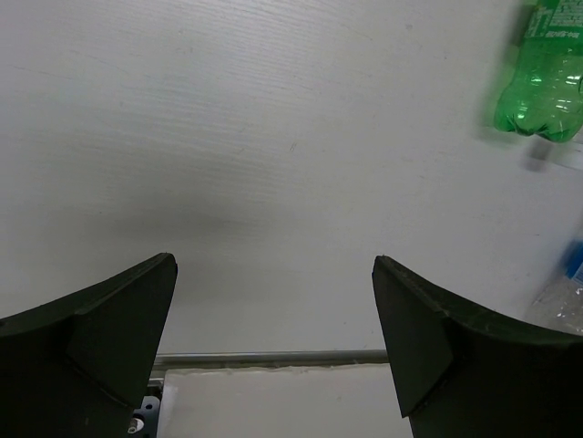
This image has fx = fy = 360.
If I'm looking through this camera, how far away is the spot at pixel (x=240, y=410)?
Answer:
0.368 metres
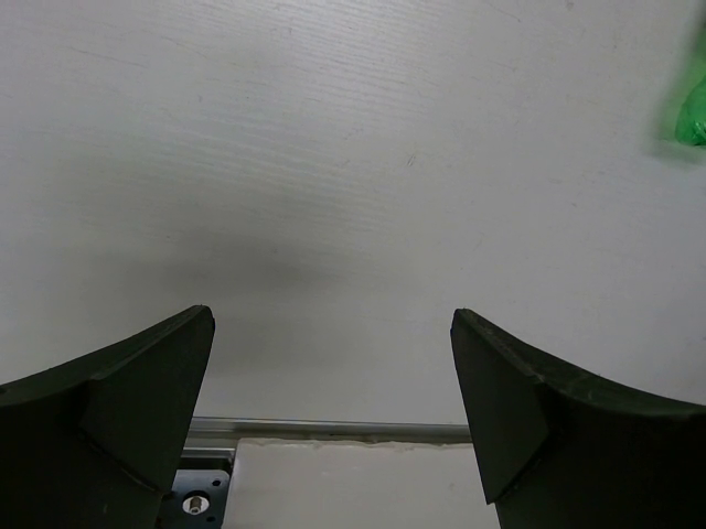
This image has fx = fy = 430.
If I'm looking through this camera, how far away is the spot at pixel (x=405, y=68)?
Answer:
0.235 metres
